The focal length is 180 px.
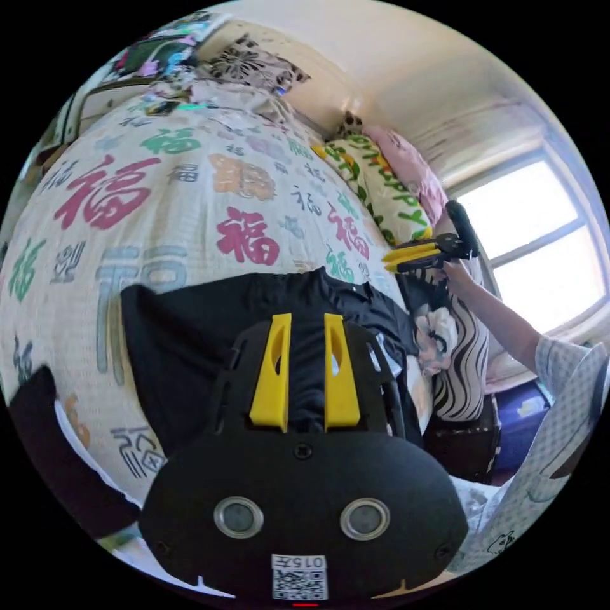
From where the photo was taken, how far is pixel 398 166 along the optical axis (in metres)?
0.85

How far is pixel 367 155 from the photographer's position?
906 mm

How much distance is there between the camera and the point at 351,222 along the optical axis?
2.216 ft

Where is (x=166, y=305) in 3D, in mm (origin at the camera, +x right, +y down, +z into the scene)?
(-184, -7, 191)

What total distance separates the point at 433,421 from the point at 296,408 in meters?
0.93

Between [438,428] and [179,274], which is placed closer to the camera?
[179,274]

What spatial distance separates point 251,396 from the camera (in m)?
0.07

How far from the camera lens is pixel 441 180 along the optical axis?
1070 mm

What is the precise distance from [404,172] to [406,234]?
0.47m

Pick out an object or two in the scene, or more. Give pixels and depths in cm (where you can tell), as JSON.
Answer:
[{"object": "folded black garment", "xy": [37, 433]}, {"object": "window", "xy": [540, 234]}, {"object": "black t-shirt", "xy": [190, 330], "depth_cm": 20.6}, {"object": "patterned bedspread", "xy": [158, 191]}]

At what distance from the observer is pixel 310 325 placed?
0.34m

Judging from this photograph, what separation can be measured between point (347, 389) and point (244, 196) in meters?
0.43

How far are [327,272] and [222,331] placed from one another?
0.29 meters

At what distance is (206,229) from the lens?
0.857 feet

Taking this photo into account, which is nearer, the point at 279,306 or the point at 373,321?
the point at 279,306

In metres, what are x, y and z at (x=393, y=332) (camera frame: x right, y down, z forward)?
(0.289, 0.070, 0.553)

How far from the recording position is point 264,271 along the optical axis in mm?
319
